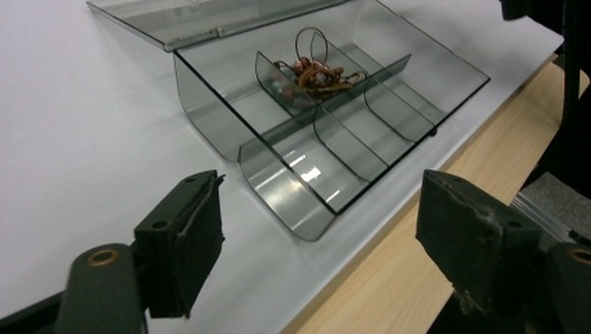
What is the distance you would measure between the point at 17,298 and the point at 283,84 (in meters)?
0.174

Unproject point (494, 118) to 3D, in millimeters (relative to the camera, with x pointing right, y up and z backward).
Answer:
(196, 48, -296)

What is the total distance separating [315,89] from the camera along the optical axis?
20.3cm

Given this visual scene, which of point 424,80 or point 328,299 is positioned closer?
point 328,299

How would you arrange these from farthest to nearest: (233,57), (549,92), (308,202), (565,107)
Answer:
(549,92), (565,107), (233,57), (308,202)

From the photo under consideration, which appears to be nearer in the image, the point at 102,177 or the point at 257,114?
the point at 102,177

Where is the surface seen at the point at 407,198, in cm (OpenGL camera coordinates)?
(7.4, -2.0, -19.8)

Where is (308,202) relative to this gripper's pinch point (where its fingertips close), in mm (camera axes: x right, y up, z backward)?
(-4, -8, -22)

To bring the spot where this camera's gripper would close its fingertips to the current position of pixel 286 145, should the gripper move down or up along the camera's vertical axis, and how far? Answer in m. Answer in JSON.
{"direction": "up", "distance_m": 0.022}

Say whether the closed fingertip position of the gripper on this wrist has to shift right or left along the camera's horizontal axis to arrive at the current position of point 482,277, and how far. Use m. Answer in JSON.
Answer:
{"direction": "right", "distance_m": 0.033}

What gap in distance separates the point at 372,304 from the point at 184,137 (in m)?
0.150

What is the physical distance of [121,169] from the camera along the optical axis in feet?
0.539

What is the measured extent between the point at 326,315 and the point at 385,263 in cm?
5.1

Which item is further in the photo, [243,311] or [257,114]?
[257,114]

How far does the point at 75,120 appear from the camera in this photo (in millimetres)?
175

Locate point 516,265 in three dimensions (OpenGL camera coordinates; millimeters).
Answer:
(47, -21, -64)

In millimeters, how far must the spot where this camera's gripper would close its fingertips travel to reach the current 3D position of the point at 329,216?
22

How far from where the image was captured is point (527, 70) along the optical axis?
0.347m

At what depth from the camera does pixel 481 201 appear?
0.073 meters

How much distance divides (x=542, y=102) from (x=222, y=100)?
37.1 centimetres

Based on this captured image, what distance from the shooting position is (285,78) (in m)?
0.205

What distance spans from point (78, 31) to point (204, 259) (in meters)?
0.227

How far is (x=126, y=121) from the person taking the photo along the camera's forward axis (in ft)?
0.599

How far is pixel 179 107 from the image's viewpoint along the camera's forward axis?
0.198 m

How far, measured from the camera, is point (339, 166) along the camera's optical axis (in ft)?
0.651

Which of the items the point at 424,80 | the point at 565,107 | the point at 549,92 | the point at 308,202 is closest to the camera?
the point at 308,202

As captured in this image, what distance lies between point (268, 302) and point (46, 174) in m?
0.129
